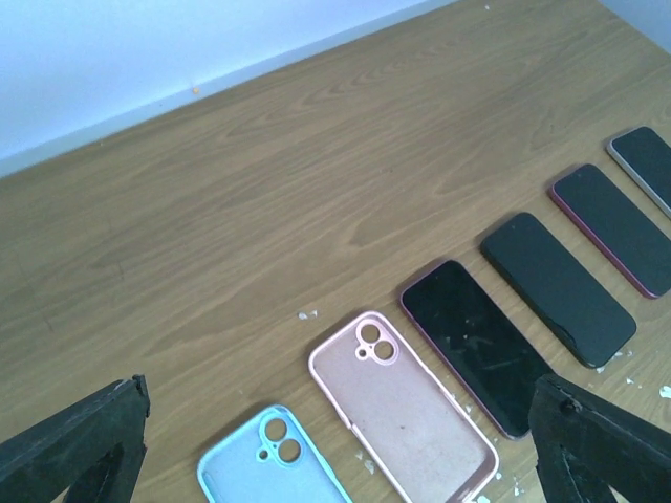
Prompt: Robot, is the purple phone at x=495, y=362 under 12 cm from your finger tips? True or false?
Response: False.

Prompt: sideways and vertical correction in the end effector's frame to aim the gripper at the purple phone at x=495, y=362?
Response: 13.1 cm to the right, then 15.1 cm down.

